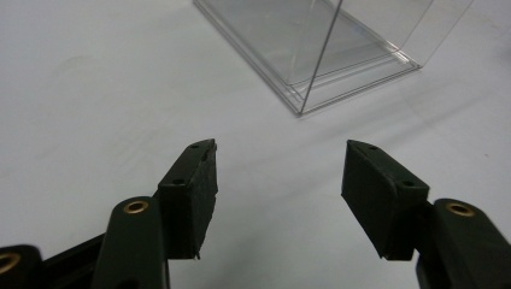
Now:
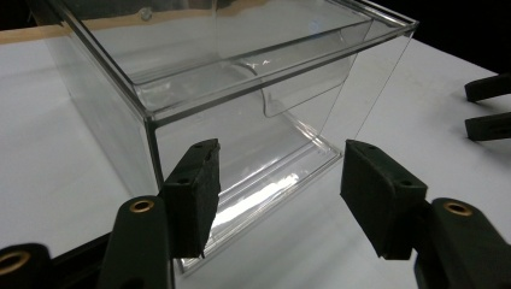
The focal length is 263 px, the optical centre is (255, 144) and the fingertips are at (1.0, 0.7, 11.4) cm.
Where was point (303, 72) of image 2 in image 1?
out of view
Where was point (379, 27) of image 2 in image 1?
out of view
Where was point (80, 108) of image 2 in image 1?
[201, 9]
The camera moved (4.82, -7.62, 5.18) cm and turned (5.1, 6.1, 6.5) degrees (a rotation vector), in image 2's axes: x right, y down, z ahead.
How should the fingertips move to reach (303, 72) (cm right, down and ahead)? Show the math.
In image 1: out of view, so can't triangulate
Depth by eye ≈ 9.6 cm
Right of the camera = (x - centre x) * depth / focal length = (303 - 255) * 9.6 / 263 = 1.8 cm
Down from the camera = (y - centre y) * depth / focal length = (72 - 144) * 9.6 / 263 = -2.6 cm
Offset = (right, down, depth) - fingertips = (1.8, -2.6, 9.6) - (1.0, 0.7, 11.4) = (0.8, -3.3, -1.8) cm
Is that point where the fingertips would close? no
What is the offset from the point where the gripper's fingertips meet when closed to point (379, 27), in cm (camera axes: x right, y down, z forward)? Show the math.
In image 1: out of view, so can't triangulate
Depth by eye ≈ 14.5 cm
Right of the camera ≈ 6.9 cm
Down from the camera ≈ -6.6 cm
Offset = (right, down, depth) - fingertips = (6.9, -6.6, 14.5) - (1.0, 0.7, 11.4) = (5.9, -7.3, 3.1) cm
Is that point where the fingertips would close? no
